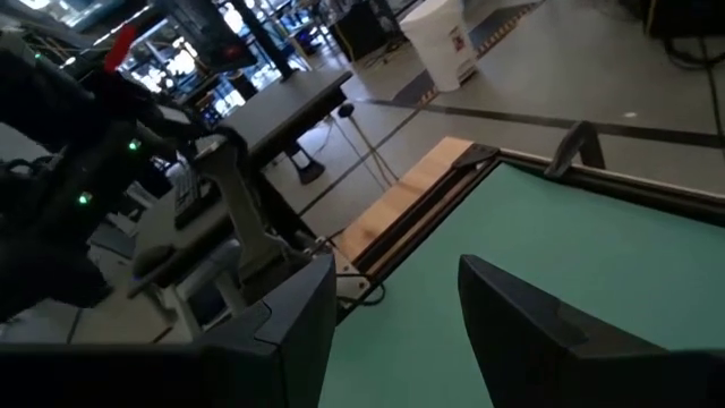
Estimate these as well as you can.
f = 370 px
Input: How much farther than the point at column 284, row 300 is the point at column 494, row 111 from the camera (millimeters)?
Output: Around 2281 millimeters.
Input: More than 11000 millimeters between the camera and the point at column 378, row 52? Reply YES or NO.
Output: NO.
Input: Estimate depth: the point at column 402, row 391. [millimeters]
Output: Around 405 millimeters.
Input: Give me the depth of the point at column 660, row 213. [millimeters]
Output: Around 397 millimeters.
